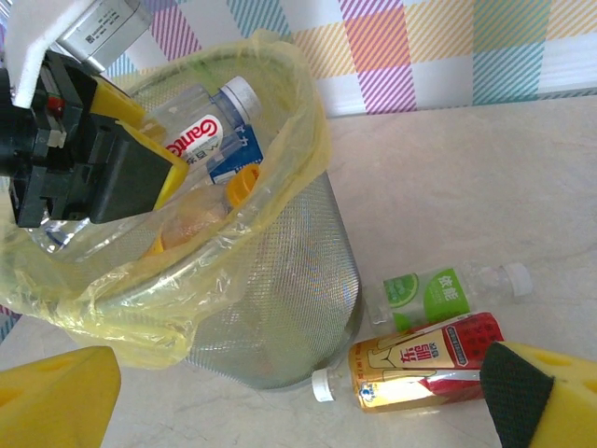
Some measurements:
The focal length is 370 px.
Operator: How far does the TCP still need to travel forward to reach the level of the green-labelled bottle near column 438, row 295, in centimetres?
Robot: 22.4
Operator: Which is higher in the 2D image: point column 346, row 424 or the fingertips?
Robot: The fingertips
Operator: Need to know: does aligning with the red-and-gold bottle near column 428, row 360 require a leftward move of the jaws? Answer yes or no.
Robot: No
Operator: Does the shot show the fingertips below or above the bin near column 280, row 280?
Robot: Below
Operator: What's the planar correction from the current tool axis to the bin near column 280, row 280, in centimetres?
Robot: 1.2 left, 7.6 down
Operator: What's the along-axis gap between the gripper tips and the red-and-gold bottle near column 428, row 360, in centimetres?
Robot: 16.6
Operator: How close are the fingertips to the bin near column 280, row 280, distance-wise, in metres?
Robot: 0.165
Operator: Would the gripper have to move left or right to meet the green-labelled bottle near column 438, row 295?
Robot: right
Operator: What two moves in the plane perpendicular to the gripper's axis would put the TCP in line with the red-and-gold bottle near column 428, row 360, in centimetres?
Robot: 11.5 right, 17.4 down
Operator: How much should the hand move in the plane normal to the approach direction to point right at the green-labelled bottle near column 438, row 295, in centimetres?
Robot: 13.9 right, 14.7 down
